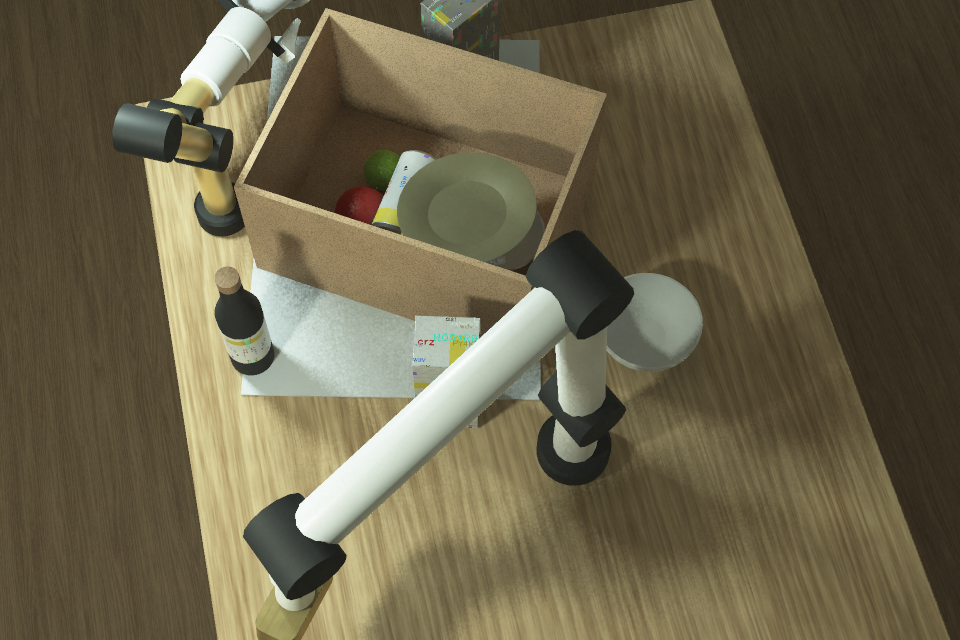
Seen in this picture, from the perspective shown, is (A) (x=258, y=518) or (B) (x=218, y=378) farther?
(B) (x=218, y=378)

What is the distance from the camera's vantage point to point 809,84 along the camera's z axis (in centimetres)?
310.2

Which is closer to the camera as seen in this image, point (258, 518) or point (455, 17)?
point (258, 518)

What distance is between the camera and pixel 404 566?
1.844m

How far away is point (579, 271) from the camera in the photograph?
139.6cm

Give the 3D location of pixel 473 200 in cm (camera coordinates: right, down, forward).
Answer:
(-0.9, -16.1, 193.9)

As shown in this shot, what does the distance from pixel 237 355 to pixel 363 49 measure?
1.503 feet

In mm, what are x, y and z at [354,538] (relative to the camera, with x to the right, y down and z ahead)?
(-162, 282, 1860)

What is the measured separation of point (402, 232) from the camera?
74.97 inches

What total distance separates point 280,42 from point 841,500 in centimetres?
99.1

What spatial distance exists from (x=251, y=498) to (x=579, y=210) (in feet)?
1.980

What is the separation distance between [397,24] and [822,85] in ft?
3.054

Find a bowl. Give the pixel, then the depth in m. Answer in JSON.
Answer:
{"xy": [655, 325], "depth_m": 1.990}

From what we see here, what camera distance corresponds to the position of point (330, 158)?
2.102 metres

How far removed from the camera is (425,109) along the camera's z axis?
81.40 inches

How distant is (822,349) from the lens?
198.0 centimetres

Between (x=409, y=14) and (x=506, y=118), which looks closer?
(x=506, y=118)

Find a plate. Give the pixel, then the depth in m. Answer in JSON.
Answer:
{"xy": [468, 205], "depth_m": 1.935}

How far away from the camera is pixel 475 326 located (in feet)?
5.804
